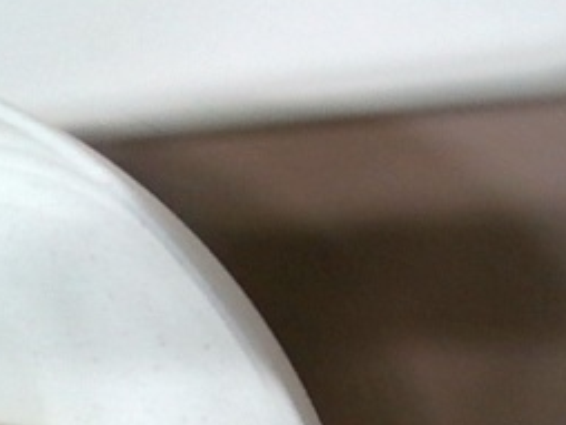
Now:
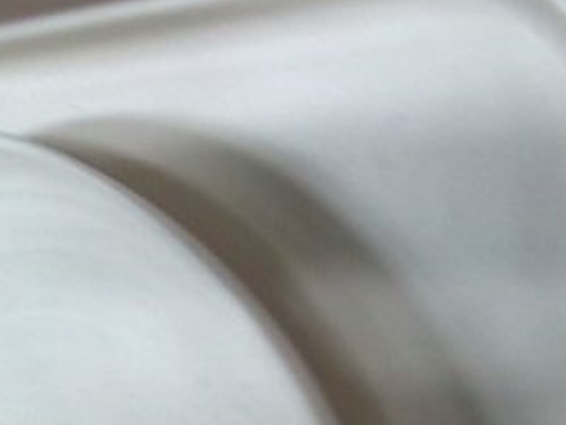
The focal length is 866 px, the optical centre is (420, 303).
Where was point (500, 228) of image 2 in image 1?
out of view
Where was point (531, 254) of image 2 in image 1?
out of view
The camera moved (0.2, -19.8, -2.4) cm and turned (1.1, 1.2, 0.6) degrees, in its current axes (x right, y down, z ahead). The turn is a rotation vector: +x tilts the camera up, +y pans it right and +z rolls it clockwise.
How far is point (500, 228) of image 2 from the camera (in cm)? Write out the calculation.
Same point in image 1: out of view, so can't triangulate
Depth by eye ≈ 15.7 cm
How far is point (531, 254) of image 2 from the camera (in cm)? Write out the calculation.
Same point in image 1: out of view, so can't triangulate
Depth by eye ≈ 15.6 cm
